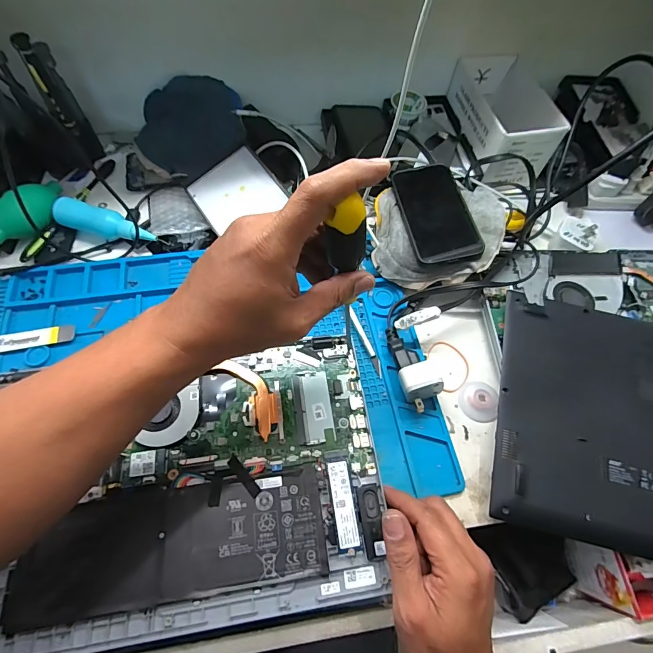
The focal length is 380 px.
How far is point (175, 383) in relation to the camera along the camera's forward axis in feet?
0.825

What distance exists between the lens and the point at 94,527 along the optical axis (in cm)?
31.9

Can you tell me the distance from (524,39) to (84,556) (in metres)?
0.814

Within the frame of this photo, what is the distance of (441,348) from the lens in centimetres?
43.6

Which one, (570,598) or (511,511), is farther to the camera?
(570,598)

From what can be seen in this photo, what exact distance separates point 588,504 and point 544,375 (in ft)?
0.393

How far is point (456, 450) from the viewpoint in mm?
383

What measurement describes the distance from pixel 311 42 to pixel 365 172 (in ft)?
1.471

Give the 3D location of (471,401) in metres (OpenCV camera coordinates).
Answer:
(0.155, 0.080, 0.404)

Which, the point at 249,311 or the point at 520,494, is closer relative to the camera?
the point at 249,311

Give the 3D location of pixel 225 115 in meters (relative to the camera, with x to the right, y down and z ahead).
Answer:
(-0.143, -0.298, 0.534)

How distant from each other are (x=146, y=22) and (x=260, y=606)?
66.5cm

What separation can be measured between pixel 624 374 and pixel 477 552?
0.247 meters

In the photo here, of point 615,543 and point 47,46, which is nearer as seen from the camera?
point 615,543

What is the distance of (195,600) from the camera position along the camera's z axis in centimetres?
30.1

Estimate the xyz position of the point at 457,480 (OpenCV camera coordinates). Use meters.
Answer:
(0.126, 0.149, 0.365)

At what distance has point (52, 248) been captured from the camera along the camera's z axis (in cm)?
45.8

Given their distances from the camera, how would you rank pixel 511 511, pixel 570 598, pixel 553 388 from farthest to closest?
pixel 570 598, pixel 553 388, pixel 511 511

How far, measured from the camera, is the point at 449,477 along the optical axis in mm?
366

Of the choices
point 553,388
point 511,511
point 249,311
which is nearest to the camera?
point 249,311

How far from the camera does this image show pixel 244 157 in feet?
1.644

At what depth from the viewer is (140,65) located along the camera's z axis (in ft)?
1.697

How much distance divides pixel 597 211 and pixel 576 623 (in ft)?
1.766
